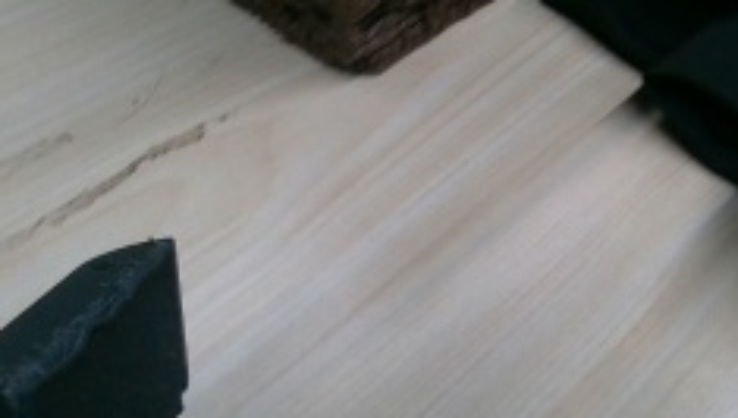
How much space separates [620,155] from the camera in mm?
181

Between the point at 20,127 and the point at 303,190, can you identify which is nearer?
the point at 303,190

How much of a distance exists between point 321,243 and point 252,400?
0.04 m

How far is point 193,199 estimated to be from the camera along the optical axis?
182 millimetres

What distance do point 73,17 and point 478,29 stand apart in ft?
0.43

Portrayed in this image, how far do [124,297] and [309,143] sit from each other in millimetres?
117

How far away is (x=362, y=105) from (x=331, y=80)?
0.01 metres

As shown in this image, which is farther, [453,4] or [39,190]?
[453,4]

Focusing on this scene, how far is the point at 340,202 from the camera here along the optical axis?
0.585ft

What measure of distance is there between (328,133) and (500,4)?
78mm

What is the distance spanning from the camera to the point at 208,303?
0.16 m

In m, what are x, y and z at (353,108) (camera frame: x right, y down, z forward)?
(-0.004, -0.029, 0.199)

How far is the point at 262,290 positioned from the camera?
0.537ft

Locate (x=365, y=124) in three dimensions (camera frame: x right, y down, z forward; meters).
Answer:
(-0.001, -0.024, 0.194)

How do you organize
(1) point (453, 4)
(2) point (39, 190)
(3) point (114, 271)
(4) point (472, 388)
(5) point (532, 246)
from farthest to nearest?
(1) point (453, 4), (2) point (39, 190), (5) point (532, 246), (4) point (472, 388), (3) point (114, 271)

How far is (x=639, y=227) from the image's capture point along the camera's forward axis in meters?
0.17

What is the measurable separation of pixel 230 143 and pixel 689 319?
127 mm

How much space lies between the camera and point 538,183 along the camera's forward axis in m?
0.18

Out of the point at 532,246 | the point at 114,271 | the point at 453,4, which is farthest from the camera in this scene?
the point at 453,4

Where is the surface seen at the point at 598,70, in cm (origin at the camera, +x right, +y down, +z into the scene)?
(6.9, -4.2, 20.2)

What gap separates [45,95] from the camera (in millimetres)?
209

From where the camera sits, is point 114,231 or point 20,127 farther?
point 20,127

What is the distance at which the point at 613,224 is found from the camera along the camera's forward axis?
16.7cm
